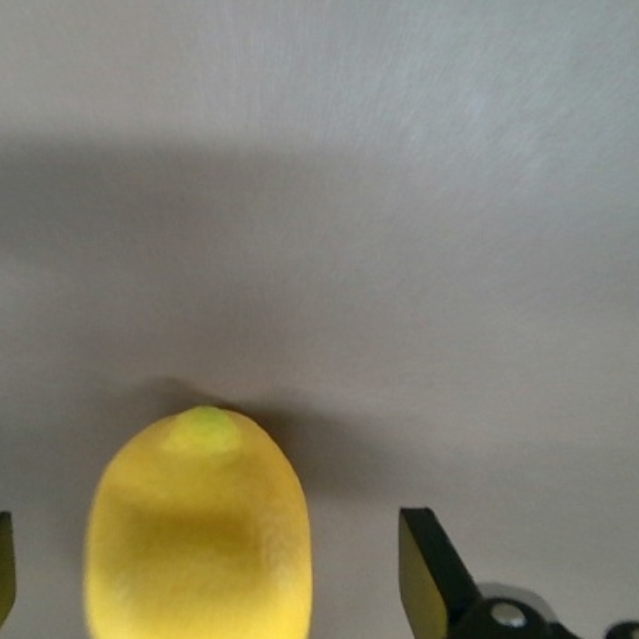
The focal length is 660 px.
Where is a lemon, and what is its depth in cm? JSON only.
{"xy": [198, 567], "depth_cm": 15.7}
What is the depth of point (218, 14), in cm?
17.9
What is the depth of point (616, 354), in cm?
19.5
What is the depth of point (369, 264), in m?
0.192
